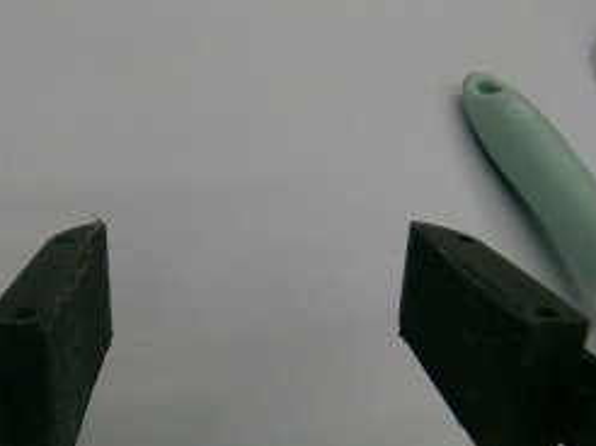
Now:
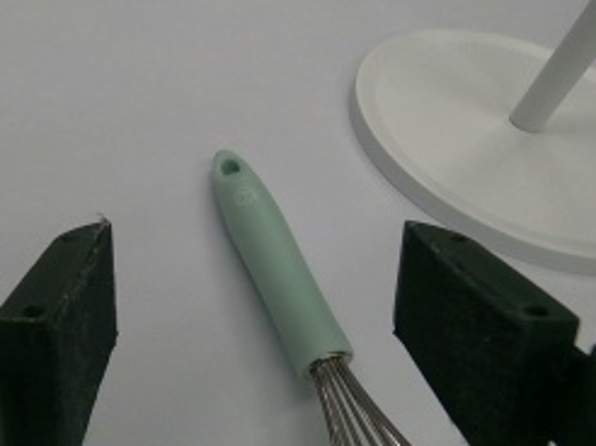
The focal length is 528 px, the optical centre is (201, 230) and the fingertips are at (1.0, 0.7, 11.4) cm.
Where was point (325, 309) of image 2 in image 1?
out of view
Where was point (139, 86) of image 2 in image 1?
[371, 8]
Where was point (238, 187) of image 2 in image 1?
[508, 103]
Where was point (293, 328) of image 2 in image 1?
[588, 243]
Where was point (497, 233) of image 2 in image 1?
out of view
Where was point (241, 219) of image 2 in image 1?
[511, 130]
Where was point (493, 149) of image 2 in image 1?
out of view
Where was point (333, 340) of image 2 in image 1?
out of view
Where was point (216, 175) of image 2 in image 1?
[472, 94]
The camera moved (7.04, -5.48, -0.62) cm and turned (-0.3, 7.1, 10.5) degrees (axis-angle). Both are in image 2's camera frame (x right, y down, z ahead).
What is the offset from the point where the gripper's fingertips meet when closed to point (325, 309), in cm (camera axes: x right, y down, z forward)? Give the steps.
Same point in image 1: out of view, so can't triangulate
Estimated depth ≈ 19.4 cm
Right of the camera = (x - centre x) * depth / focal length = (325 - 201) * 19.4 / 528 = 4.6 cm
Down from the camera = (y - centre y) * depth / focal length = (309 - 230) * 19.4 / 528 = 2.9 cm
Offset = (right, down, depth) - fingertips = (4.6, 2.9, 19.4) - (1.0, 0.7, 11.4) = (3.6, 2.2, 8.0) cm
Is that point where the fingertips would close? no
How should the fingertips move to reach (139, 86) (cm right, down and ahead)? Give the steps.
Same point in image 1: (371, 8)
Lens distortion: small
With the camera's turn undone = (371, 8) rotated by (0.3, -7.1, -10.5) degrees = (260, -10)
Disparity in x = 260 - 139 = 121 px
Pixels from centre = 260 - 201 = 59 px
Depth = (focal length * move right - pixels from centre * move ahead) / disparity = (528 * 7.04 - 59 * (-0.62)) / 121 = (3717.12 - (-36.58)) / 121 = 3753.7 / 121 = 31.0 cm
Right of the camera = (x - centre x) * depth / focal length = (139 - 201) * 31.0 / 528 = -3.6 cm
Down from the camera = (y - centre y) * depth / focal length = (86 - 230) * 31.0 / 528 = -8.5 cm
Offset = (right, down, depth) - fingertips = (-3.6, -8.5, 31.0) - (1.0, 0.7, 11.4) = (-4.6, -9.2, 19.6) cm
Is that point where the fingertips would close? no
